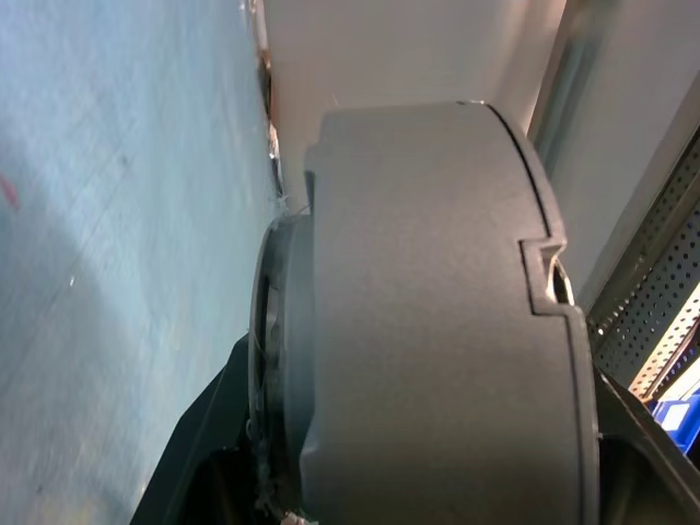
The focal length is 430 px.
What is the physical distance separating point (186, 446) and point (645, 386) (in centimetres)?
94.1

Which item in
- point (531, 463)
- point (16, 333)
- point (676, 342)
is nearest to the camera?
point (531, 463)

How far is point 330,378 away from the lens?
0.199ft

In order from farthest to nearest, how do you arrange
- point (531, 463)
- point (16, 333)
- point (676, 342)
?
point (676, 342)
point (16, 333)
point (531, 463)

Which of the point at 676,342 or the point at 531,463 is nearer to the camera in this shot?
the point at 531,463

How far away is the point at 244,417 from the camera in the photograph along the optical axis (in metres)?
0.068

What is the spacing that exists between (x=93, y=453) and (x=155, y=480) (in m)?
0.151

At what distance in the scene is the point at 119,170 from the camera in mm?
217

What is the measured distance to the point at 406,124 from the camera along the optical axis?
0.073m

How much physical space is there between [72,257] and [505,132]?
173 mm

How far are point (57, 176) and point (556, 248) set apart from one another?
0.181 meters

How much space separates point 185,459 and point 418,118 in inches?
2.59

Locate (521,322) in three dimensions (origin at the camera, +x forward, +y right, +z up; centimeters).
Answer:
(6.1, 2.4, -0.8)

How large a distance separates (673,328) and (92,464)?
82.3 centimetres

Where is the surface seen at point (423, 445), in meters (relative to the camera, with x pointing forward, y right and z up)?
(0.058, 0.010, -0.024)

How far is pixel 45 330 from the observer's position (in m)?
0.154

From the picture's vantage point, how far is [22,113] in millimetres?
144

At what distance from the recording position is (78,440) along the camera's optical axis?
0.170 meters

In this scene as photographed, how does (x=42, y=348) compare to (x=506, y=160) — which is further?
(x=42, y=348)

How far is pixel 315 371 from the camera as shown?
0.203 feet

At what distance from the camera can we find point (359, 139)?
72 mm

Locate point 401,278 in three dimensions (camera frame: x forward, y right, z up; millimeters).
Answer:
(60, 7, -2)

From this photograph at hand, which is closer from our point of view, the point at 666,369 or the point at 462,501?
the point at 462,501
